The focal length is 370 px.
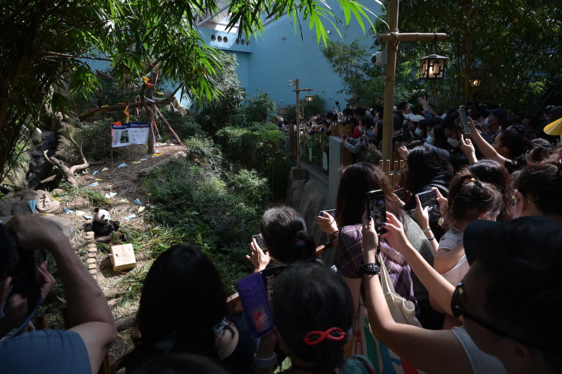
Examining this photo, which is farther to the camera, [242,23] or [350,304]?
[242,23]

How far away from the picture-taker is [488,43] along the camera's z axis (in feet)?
23.8

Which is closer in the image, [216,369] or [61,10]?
[216,369]

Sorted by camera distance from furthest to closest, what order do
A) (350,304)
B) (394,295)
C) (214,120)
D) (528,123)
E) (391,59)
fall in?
(214,120) → (528,123) → (391,59) → (394,295) → (350,304)

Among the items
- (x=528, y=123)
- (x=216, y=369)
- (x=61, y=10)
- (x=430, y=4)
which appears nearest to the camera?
(x=216, y=369)

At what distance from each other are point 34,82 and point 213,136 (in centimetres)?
1120

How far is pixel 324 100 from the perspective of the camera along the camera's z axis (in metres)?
17.8

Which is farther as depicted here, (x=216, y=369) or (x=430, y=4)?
(x=430, y=4)

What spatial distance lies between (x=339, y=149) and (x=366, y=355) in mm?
5300

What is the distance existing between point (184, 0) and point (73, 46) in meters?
1.01

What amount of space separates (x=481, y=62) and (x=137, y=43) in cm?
800

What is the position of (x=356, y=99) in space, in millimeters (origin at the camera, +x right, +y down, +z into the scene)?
(2615, -3032, 12742)

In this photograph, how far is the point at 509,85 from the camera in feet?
26.5

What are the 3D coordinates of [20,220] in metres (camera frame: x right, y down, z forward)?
(-0.74, 0.10, 1.04)

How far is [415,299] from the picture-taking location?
166cm

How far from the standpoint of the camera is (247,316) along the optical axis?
4.06 ft

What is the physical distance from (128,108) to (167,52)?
6.80m

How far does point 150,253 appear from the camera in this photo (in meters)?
5.60

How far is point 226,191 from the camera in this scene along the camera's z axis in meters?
8.67

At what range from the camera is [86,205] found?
6.77 metres

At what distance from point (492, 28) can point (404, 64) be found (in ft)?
8.24

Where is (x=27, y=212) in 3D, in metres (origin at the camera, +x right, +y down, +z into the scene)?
(-4.07, 0.41, 5.89)

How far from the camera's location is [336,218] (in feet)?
5.81
